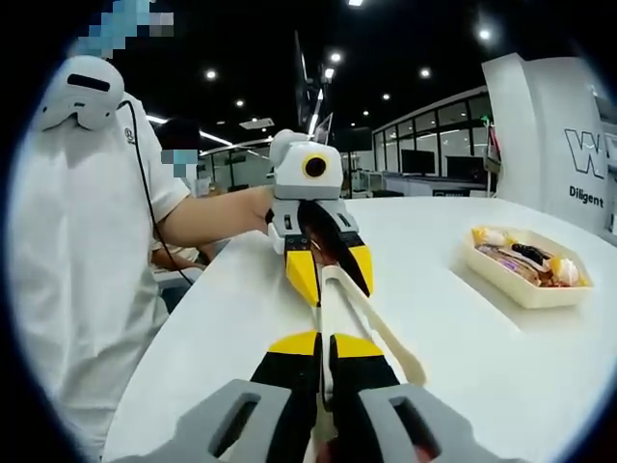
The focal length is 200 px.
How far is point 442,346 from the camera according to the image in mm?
108

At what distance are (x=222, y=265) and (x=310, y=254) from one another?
0.16m

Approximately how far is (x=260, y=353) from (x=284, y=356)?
5.4 cm

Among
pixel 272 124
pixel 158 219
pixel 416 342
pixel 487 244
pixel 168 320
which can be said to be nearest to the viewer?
pixel 416 342

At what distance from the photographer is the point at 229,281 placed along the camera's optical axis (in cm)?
21.8

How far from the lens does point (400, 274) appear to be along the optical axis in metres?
0.21

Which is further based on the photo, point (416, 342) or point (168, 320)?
point (168, 320)

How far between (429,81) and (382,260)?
164.14 inches

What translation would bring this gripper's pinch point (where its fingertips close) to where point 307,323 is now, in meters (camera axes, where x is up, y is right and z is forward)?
(-0.010, -0.022, 0.022)

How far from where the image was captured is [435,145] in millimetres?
3476

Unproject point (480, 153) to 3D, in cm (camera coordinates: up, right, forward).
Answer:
(144.2, 264.6, 236.6)

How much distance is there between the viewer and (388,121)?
4504 millimetres

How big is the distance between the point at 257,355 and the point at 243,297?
7.9cm

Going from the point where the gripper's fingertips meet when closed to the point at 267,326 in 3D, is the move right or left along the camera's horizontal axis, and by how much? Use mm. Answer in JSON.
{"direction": "left", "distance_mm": 54}

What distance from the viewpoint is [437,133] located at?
3306 millimetres

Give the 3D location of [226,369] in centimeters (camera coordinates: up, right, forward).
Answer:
(-8.5, -6.2, 10.3)

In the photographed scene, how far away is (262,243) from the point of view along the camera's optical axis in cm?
33.7

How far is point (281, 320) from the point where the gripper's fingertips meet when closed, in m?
0.05

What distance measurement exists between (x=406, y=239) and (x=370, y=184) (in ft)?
13.66

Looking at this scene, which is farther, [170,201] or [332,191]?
[170,201]

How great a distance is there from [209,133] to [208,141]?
0.23 meters

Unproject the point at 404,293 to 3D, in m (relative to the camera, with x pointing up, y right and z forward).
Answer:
(-0.050, 0.078, 0.175)

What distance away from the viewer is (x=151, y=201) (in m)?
0.28

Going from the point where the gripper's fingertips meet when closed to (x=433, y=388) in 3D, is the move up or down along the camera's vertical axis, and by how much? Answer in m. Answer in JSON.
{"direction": "down", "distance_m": 0.029}

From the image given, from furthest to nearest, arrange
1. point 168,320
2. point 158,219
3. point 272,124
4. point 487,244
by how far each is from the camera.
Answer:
point 272,124
point 158,219
point 487,244
point 168,320

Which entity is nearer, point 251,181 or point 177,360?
point 177,360

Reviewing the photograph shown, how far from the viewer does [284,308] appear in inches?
6.70
